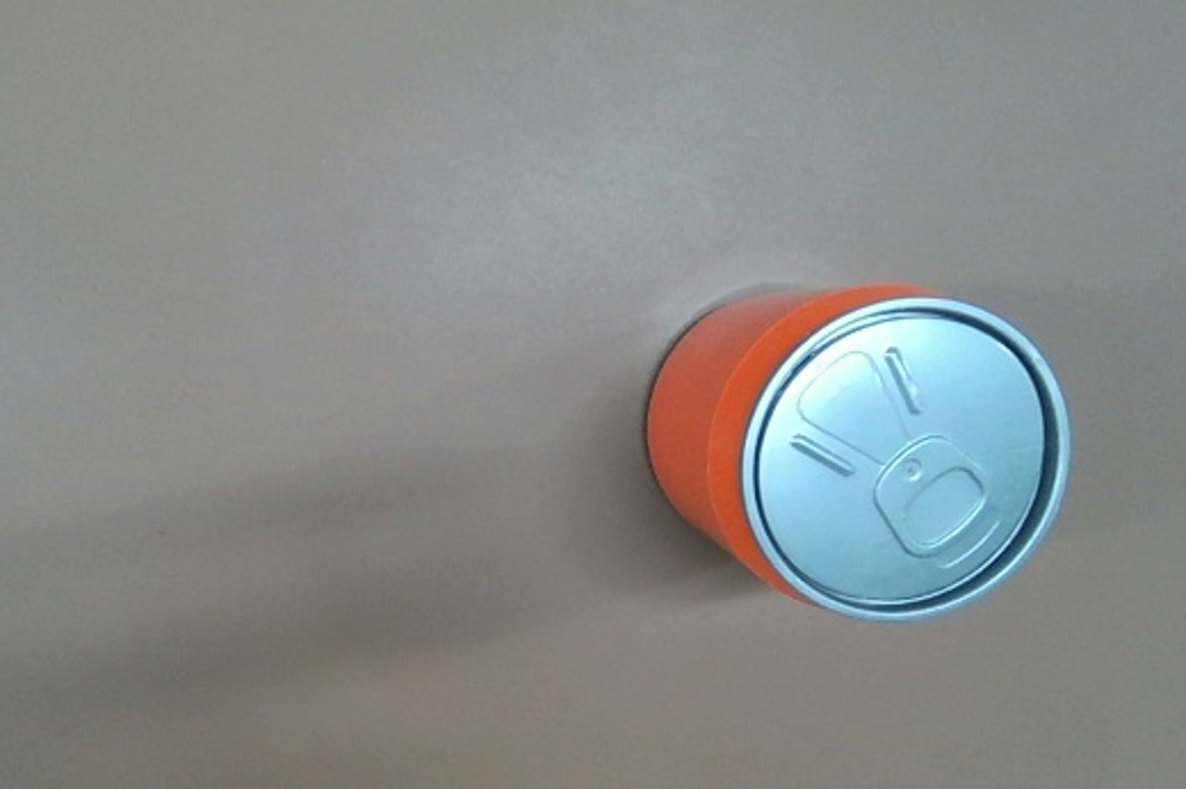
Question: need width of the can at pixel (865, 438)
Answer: 16.7 cm

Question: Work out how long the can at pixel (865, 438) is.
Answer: 23.9 cm

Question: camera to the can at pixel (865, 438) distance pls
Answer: 43.2 cm

